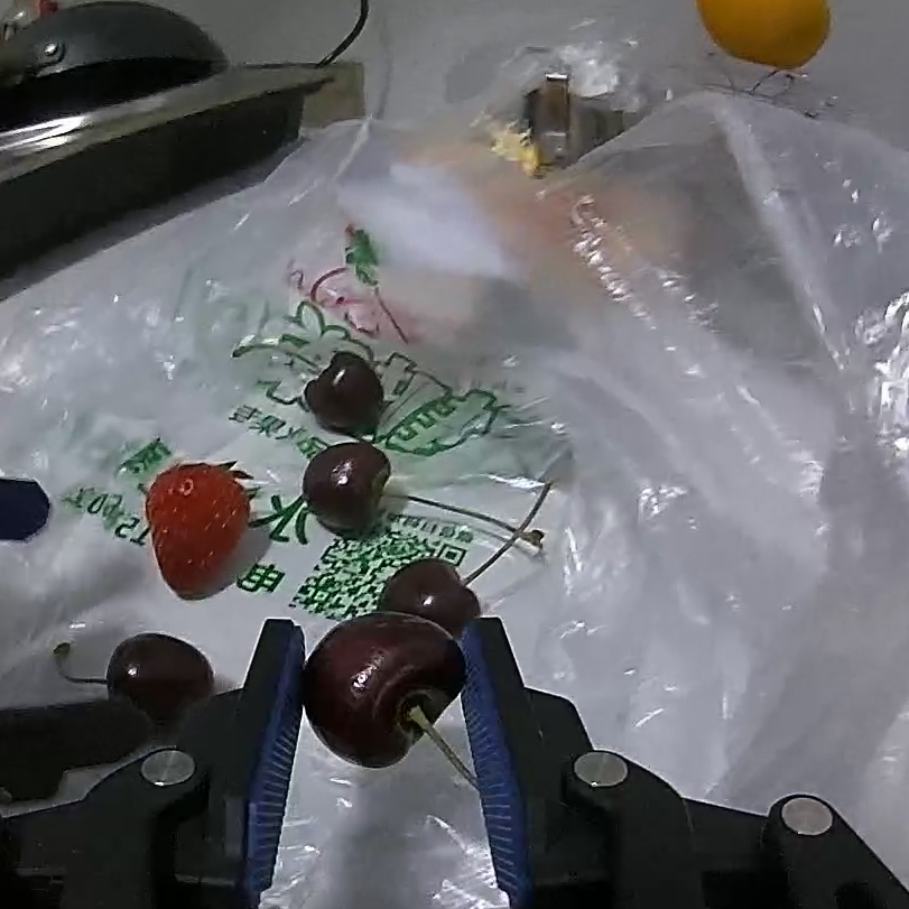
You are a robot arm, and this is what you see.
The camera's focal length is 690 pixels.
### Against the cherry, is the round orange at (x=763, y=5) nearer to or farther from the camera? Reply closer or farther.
farther

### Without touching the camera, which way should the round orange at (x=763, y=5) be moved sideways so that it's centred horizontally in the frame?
left

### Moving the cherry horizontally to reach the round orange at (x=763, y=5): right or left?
right

